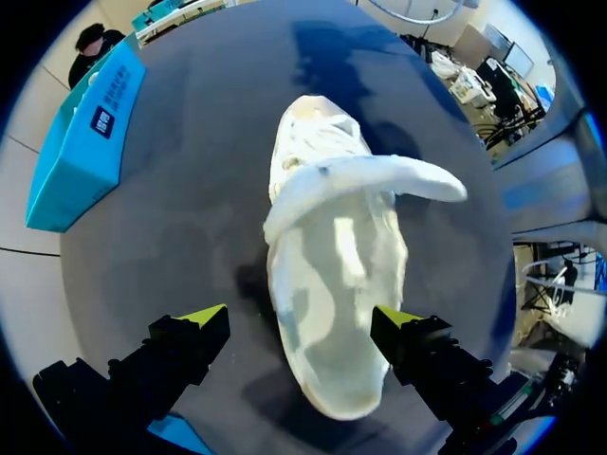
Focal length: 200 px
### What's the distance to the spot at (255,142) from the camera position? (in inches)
9.0 in.

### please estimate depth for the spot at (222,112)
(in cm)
23.7 cm.

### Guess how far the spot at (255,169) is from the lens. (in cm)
22.5 cm.

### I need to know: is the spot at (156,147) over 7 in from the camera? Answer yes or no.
Yes.

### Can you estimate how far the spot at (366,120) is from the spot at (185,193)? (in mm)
258 mm.

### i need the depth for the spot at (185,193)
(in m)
0.222 m.

